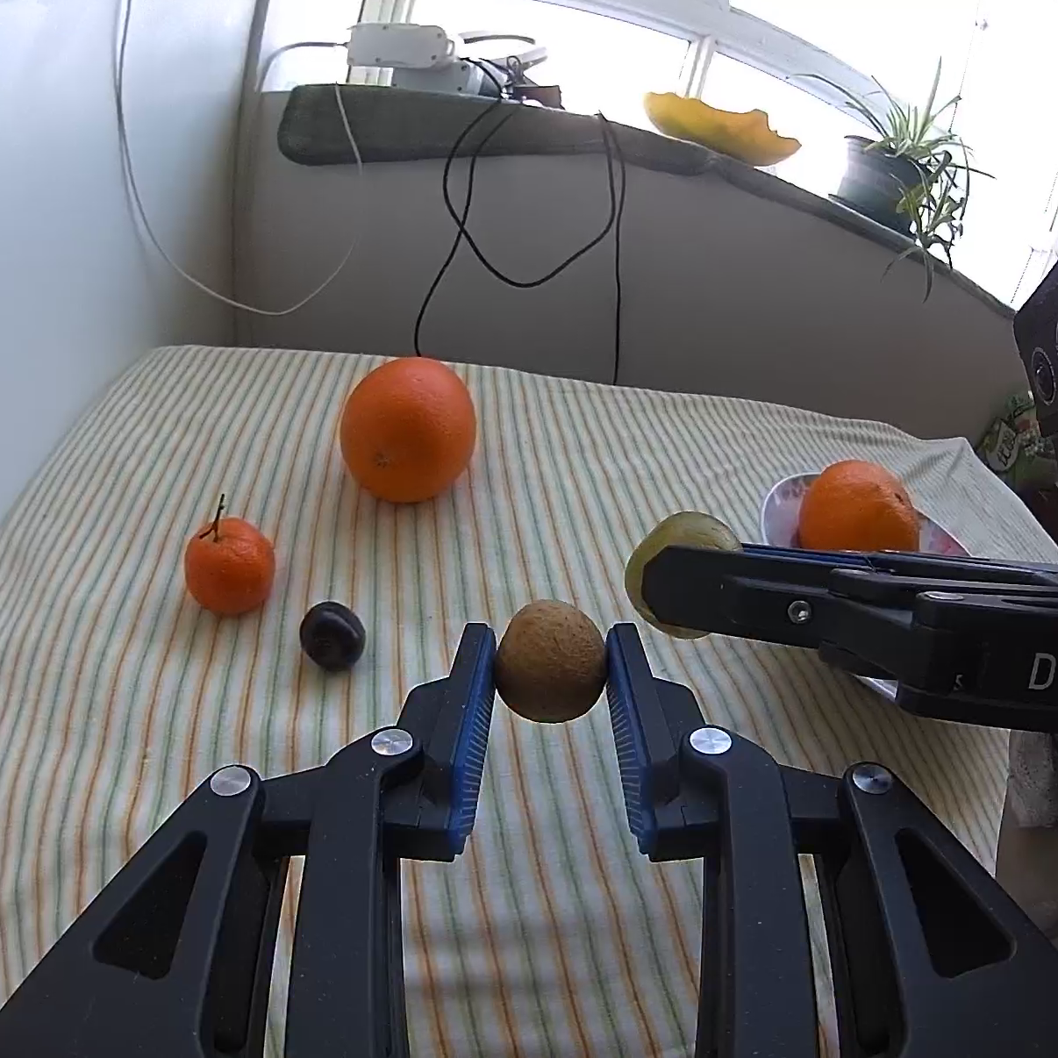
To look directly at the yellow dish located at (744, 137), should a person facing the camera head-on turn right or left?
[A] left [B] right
[A] left
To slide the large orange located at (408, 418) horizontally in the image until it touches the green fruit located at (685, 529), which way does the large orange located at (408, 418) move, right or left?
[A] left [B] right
[B] right
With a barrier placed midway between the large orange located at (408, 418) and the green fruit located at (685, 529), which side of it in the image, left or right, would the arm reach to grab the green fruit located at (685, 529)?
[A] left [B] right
[B] right
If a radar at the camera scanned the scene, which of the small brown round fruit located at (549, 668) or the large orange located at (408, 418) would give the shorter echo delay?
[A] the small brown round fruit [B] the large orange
[A] the small brown round fruit
